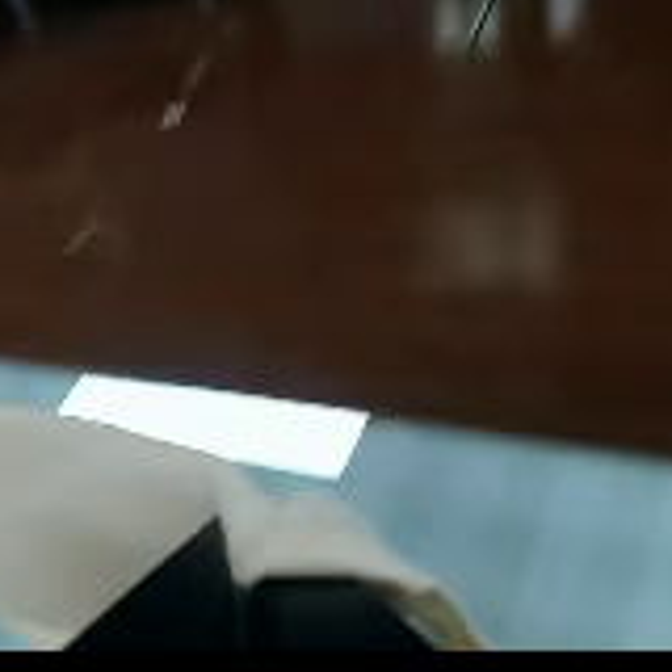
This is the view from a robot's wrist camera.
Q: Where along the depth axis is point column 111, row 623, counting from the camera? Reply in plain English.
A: 5.3 inches or so.
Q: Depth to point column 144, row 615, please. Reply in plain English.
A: Around 5.5 inches.
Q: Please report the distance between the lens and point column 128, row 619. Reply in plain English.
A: I'd estimate 5.4 inches.
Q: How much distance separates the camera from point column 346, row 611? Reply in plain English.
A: 5.7 inches or so.
